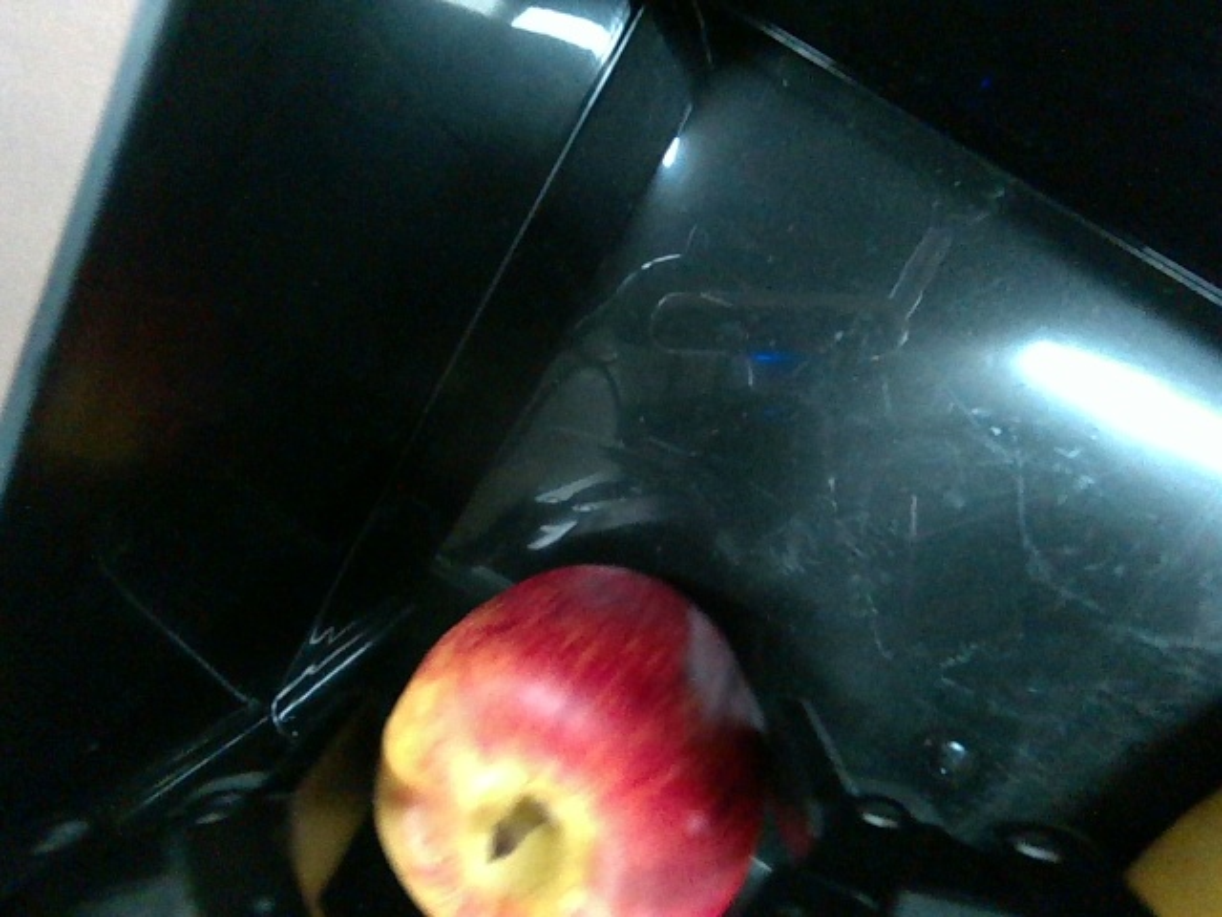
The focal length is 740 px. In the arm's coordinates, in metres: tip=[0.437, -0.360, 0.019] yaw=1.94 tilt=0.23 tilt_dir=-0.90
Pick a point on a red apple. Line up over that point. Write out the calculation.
Red apple: pixel (573, 746)
Where the gripper would land: (570, 746)
Error right in the image ≈ 0.013 m
Error up in the image ≈ 0.024 m
Image right, in the arm's axes = (cos(yaw), sin(yaw)) = (cos(1.94), sin(1.94)) = (-0.361, 0.933)
Image up, in the arm's axes = (-sin(yaw), cos(yaw)) = (-0.933, -0.361)
Move = error right × image right + error up × image up = 0.013 × (-0.361, 0.933) + 0.024 × (-0.933, -0.361) = (-0.027, 0.003) m
Goal = tip + move = (0.437, -0.360) + (-0.027, 0.003) = (0.410, -0.357) m
Length of the move = √((-0.027)² + 0.003²) = 0.027 m
Already lined up (within 0.02 m)? 0.027 ≥ 0.02, so no
